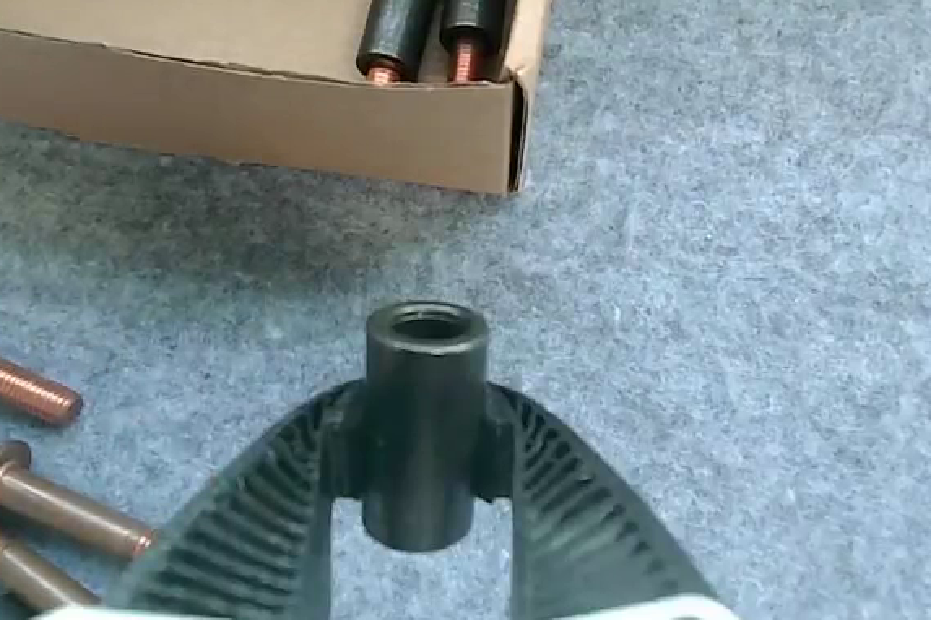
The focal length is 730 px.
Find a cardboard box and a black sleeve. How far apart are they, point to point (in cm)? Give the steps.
Cardboard box: pixel (254, 99), depth ~ 16.9 cm
Black sleeve: pixel (418, 369), depth ~ 10.9 cm
Gap across the image ~ 7.0 cm
Depth gap = 16.9 - 10.9 = 6.0 cm
Distance = sqrt(gap across the image**2 + depth gap**2) = sqrt(7.0**2 + 6.0**2) = 9.2 cm
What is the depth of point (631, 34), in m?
0.23
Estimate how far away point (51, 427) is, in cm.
19.6
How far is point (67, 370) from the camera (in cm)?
20.1
